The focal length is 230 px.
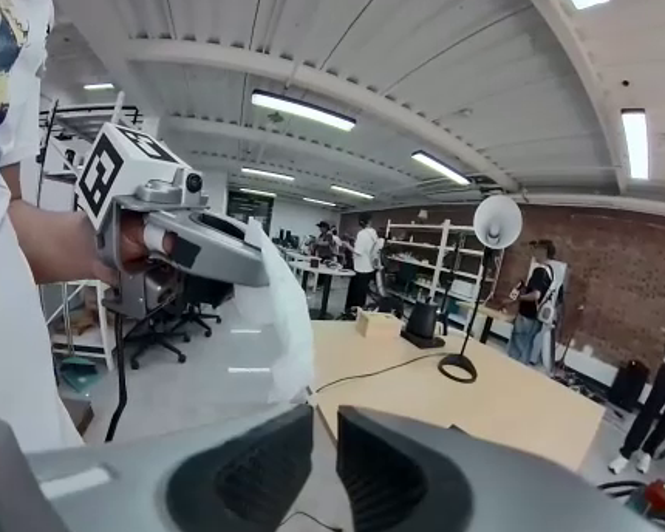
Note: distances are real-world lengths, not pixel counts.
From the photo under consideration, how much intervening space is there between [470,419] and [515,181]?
4835 millimetres

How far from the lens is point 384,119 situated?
2.657 meters

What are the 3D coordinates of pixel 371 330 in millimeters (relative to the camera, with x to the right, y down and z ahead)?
(170, 273, 967)

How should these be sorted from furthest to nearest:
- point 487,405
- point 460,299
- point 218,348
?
point 460,299 > point 218,348 > point 487,405

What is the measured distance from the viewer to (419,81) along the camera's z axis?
1.997 m

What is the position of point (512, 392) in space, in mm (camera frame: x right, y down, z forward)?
(629, 418, 623)

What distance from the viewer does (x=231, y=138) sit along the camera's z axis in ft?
13.224

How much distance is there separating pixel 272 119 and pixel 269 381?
2.836m

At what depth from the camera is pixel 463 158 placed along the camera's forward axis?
3154 mm

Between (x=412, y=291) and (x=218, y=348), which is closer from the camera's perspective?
(x=218, y=348)

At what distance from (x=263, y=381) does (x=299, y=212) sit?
14.566 ft

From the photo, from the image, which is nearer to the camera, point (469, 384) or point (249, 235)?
point (249, 235)

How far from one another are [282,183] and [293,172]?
35.5 cm

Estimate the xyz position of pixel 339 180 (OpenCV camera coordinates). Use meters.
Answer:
(0.171, -2.060, 5.499)

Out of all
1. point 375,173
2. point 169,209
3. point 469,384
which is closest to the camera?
point 169,209

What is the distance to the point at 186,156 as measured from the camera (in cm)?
470.5

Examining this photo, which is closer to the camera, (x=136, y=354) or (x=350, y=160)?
(x=136, y=354)

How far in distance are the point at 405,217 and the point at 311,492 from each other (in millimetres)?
5880

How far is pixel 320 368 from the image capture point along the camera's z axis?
0.656 metres

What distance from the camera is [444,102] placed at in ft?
7.360

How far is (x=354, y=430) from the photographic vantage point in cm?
8.2

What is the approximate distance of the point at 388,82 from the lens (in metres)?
2.143

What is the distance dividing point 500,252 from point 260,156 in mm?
5127
